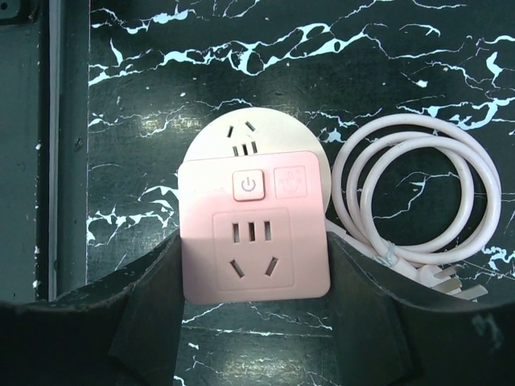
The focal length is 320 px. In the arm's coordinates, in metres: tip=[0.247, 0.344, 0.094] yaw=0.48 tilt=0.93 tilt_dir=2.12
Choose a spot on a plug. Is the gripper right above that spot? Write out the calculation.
Plug: at (438, 278)
Going straight down, the gripper lands at: (256, 237)
Gap right in the image ≈ 0.107 m
Gap up in the image ≈ -0.031 m
Image right, in the arm's axes = (cos(yaw), sin(yaw)) = (cos(0.48), sin(0.48)) = (0.887, 0.462)
Image up, in the arm's axes = (-sin(yaw), cos(yaw)) = (-0.462, 0.887)
Move = gap right × image right + gap up × image up = 0.107 × (0.887, 0.462) + (-0.031) × (-0.462, 0.887) = (0.109, 0.022) m
New position = tip + move = (0.247, 0.344) + (0.109, 0.022) = (0.356, 0.366) m
Length of the move = √(0.109² + 0.022²) = 0.111 m
Lined up (within 0.02 m)? 0.111 ≥ 0.02, so no
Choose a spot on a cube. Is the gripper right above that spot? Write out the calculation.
Cube: at (254, 201)
Going straight down, the gripper lands at: (256, 237)
Gap right in the image ≈ 0.002 m
Gap up in the image ≈ 0.016 m
Image right, in the arm's axes = (cos(yaw), sin(yaw)) = (cos(0.48), sin(0.48)) = (0.887, 0.462)
Image up, in the arm's axes = (-sin(yaw), cos(yaw)) = (-0.462, 0.887)
Move = gap right × image right + gap up × image up = 0.002 × (0.887, 0.462) + 0.016 × (-0.462, 0.887) = (-0.006, 0.015) m
New position = tip + move = (0.247, 0.344) + (-0.006, 0.015) = (0.241, 0.359) m
Length of the move = √((-0.006)² + 0.015²) = 0.016 m
Lined up (within 0.02 m)? 0.016 < 0.02, so yes
